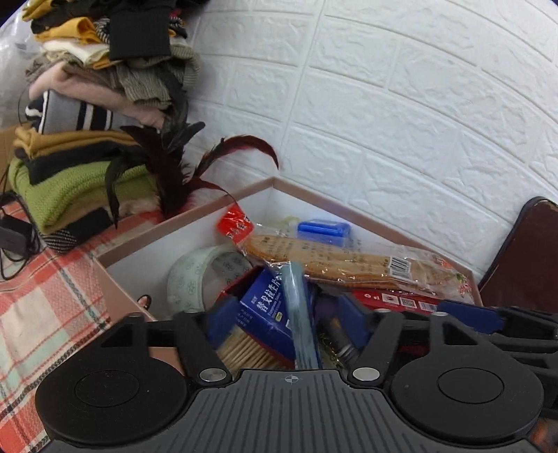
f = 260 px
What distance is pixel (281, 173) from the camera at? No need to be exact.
Approx. 14 in
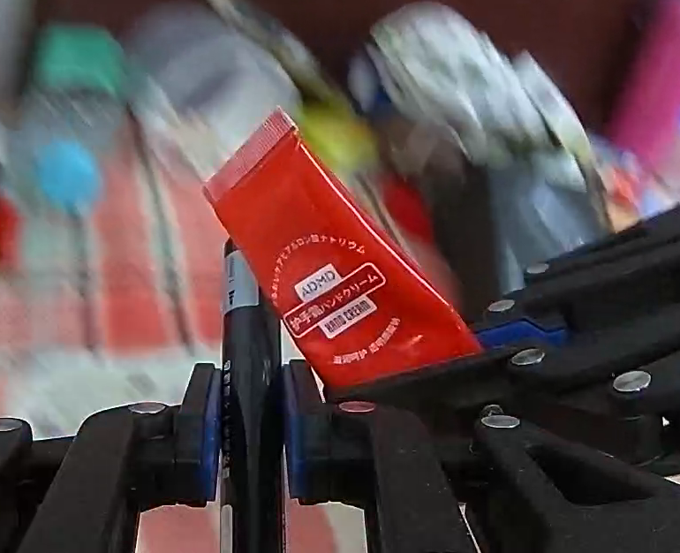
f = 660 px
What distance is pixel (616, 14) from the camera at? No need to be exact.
Approx. 22 in
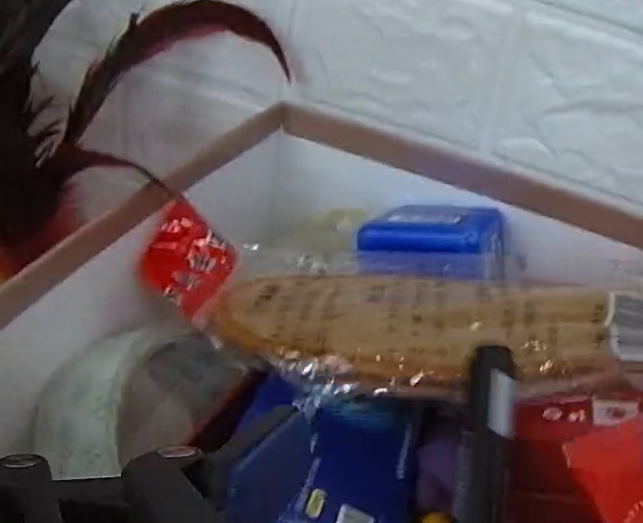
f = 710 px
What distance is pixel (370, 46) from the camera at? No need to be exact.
Approx. 13 in
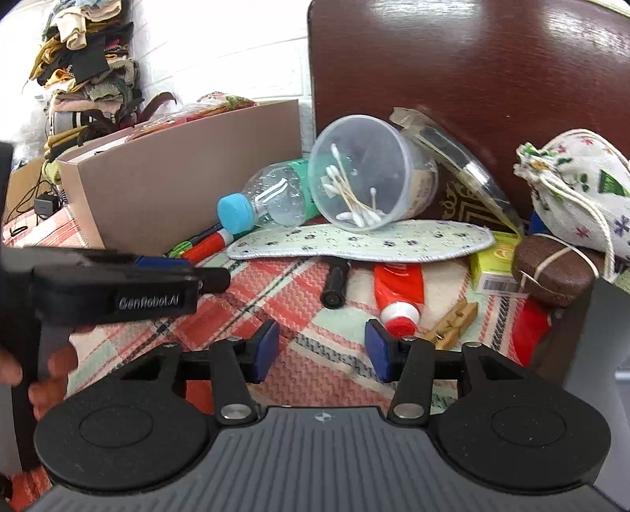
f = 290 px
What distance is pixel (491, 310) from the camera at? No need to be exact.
Approx. 7 in
